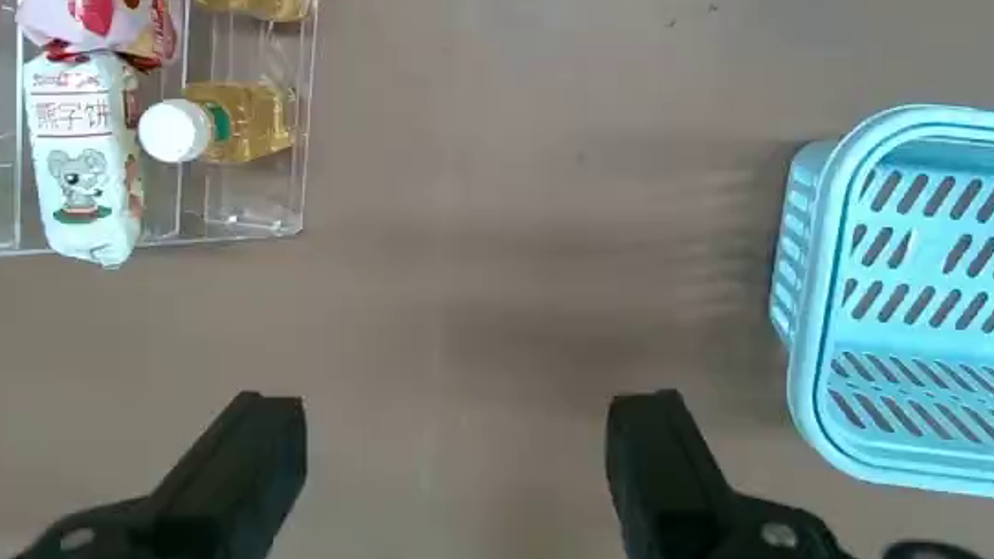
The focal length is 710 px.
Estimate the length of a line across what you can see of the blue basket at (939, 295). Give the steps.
True size ≈ 24.0 cm
Edges: (927, 105), (927, 488)
Size in pixels = 488 − 105 = 383 px
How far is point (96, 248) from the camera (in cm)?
47.1
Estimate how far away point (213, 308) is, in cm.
63.9
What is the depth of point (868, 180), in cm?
58.9
